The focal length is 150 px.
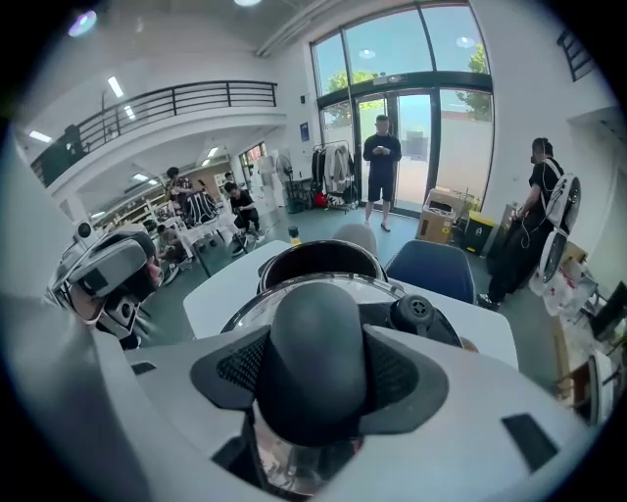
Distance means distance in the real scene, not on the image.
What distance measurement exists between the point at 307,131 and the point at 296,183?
1.655m

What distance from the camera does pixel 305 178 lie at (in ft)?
14.654

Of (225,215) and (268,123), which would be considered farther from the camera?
(268,123)

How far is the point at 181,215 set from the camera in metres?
1.847

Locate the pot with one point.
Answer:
[319,256]

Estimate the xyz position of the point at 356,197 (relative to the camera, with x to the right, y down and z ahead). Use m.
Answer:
(1.069, -1.581, 3.883)

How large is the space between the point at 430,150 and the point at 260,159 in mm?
5575

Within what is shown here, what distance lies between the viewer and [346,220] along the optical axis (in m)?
3.479

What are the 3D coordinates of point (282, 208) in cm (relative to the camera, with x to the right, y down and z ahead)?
(-125.2, -166.1, 510.8)

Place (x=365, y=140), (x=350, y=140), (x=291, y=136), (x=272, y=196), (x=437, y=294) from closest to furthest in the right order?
(x=437, y=294), (x=365, y=140), (x=350, y=140), (x=291, y=136), (x=272, y=196)

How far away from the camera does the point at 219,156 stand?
5.427 meters

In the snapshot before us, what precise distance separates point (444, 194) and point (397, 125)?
6.032 feet

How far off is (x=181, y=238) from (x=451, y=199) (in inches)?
168.96

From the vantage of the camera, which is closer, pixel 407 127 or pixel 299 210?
pixel 407 127

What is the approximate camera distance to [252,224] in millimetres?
3518

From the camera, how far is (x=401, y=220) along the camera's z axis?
10.656 feet

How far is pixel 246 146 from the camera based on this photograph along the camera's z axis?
5632 millimetres

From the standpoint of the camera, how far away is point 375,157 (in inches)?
85.54
